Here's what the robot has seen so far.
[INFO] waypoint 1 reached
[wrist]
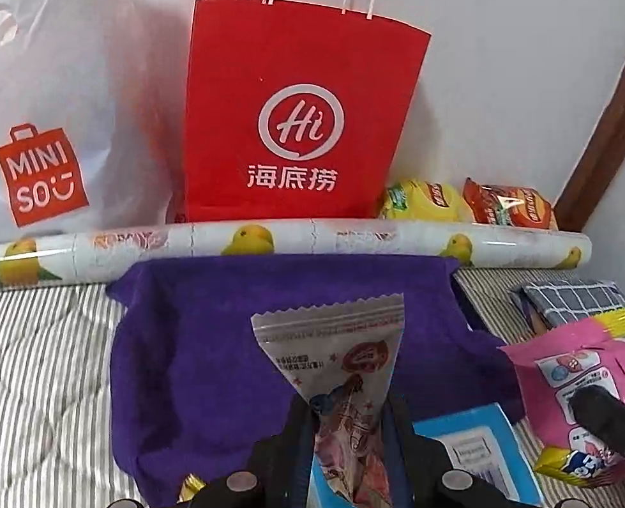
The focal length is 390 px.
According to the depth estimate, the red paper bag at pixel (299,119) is 37 cm from the camera.
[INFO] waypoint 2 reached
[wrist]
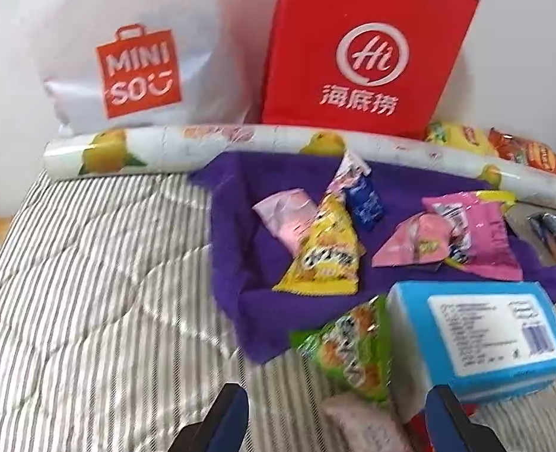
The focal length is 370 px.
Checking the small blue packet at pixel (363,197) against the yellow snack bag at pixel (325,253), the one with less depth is the yellow snack bag.
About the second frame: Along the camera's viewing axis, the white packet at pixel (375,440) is 19 cm out.
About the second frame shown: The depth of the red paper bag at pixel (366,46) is 39 cm.
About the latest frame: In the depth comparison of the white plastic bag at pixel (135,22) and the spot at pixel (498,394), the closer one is the spot at pixel (498,394).
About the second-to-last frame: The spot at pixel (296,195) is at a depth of 43 cm.
